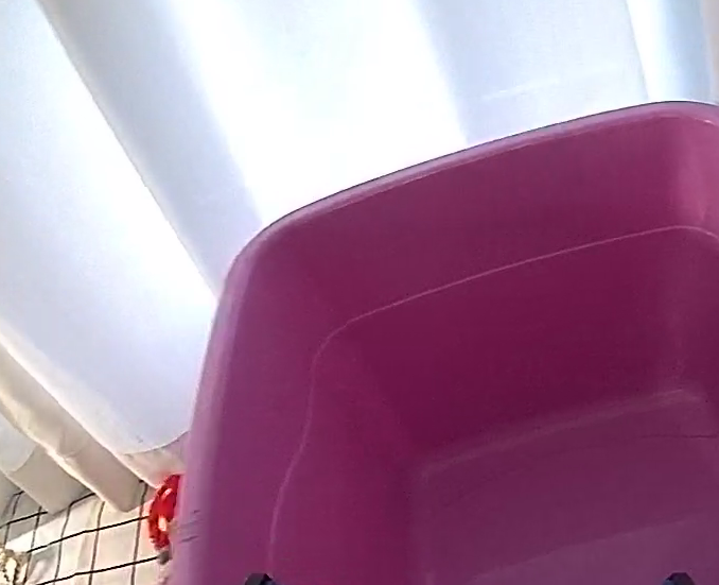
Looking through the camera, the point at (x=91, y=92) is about 26.9 centimetres away.
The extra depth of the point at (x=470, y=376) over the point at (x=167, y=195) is 5.9 centimetres.
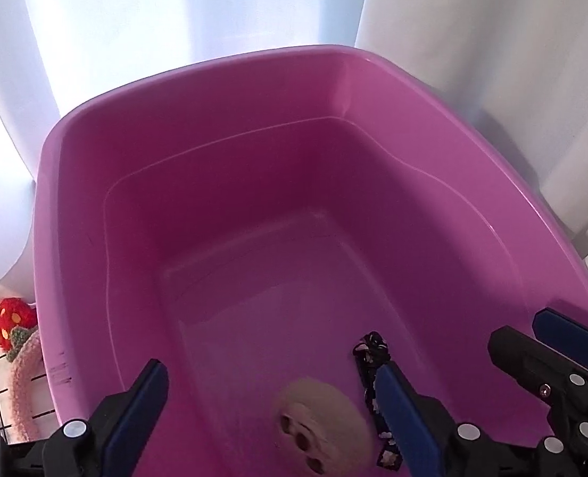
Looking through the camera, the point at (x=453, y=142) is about 19.8 centimetres away.
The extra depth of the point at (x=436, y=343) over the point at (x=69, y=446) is 21.6 centimetres.
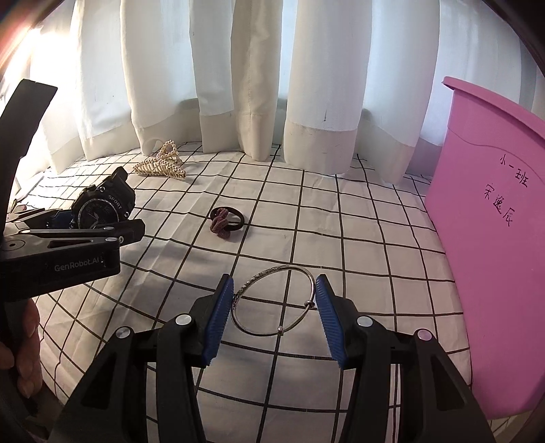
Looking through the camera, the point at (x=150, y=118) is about 26.7 centimetres away.
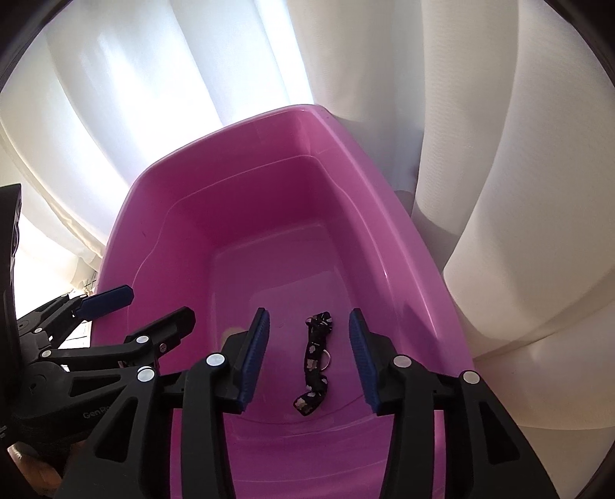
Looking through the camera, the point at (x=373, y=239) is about 15.6 centimetres away.
